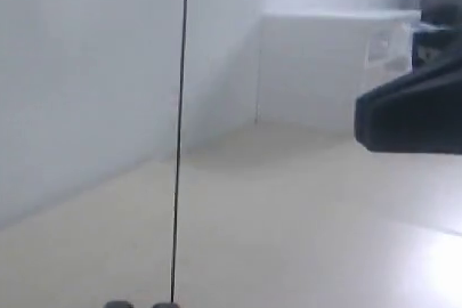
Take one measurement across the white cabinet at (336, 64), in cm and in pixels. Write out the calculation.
Physical size ≈ 22.8 cm
Endpoints: (333, 130), (340, 12)
Size in pixels = √((340 − 333)² + (130 − 12)²) = 118 px
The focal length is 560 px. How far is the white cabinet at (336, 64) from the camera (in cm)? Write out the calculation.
Distance = focal length × physical size / size in pixels = 560 × 22.8 / 118 = 108.2 cm
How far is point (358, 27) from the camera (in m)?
1.067
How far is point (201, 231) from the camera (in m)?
0.752
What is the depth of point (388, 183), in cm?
89.8
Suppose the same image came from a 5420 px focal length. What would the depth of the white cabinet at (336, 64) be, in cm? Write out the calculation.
Distance = focal length × physical size / size in pixels = 5420 × 22.8 / 118 = 1047.3 cm
